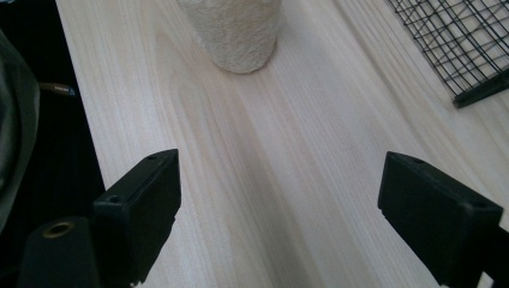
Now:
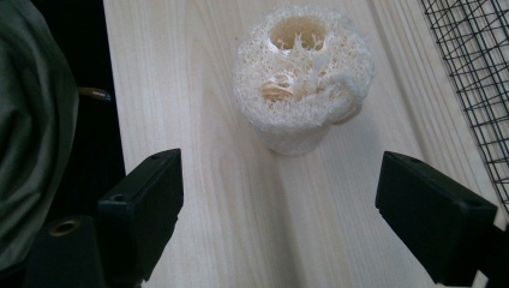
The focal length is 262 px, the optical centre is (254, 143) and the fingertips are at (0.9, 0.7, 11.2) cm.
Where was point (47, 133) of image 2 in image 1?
[6, 122]
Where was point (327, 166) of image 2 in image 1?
[282, 80]
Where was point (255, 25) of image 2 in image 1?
out of view
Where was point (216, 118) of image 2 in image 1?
[171, 55]
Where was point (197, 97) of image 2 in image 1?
[150, 41]
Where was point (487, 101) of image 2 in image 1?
out of view
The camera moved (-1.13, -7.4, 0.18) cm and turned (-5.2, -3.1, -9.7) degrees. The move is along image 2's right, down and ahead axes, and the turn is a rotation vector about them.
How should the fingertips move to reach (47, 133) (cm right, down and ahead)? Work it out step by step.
In image 1: (6, 122)
Lens distortion: small
Corrected for the turn = (6, 122) rotated by (5.2, 3.1, 9.7) degrees = (36, 60)
Disparity in y = 60 - 133 = -73 px
Pixels from centre = 60 - 143 = -83 px
Depth = (focal length * move down - pixels from centre * move ahead) / disparity = (262 * (-7.4) - (-83) * 0.18) / (-73) = (-1938.8 - (-14.94)) / (-73) = -1923.86 / (-73) = 26.4 cm
Right of the camera ~ -21.1 cm
Down from the camera ~ -1.0 cm
From the fingertips = (right, down, depth) - fingertips = (-21.1, -1.0, 26.4) - (0.9, 0.7, 11.2) = (-22.0, -1.7, 15.2) cm
If I closed now, would that point be between the fingertips? no
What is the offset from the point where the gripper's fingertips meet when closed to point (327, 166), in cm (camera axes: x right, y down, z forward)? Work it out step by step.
In image 1: (282, 80)
Lens distortion: small
Corrected for the turn = (282, 80) rotated by (5.2, 3.1, 9.7) degrees = (310, 61)
Disparity in y = 61 - 166 = -105 px
Pixels from centre = 61 - 143 = -82 px
Depth = (focal length * move down - pixels from centre * move ahead) / disparity = (262 * (-7.4) - (-82) * 0.18) / (-105) = (-1938.8 - (-14.76)) / (-105) = -1924.04 / (-105) = 18.3 cm
Right of the camera = (x - centre x) * depth / focal length = (327 - 254) * 18.3 / 262 = 5.1 cm
Down from the camera = (y - centre y) * depth / focal length = (166 - 143) * 18.3 / 262 = 1.6 cm
From the fingertips = (right, down, depth) - fingertips = (5.1, 1.6, 18.3) - (0.9, 0.7, 11.2) = (4.2, 0.9, 7.1) cm
If I closed now, would that point be between the fingertips? no
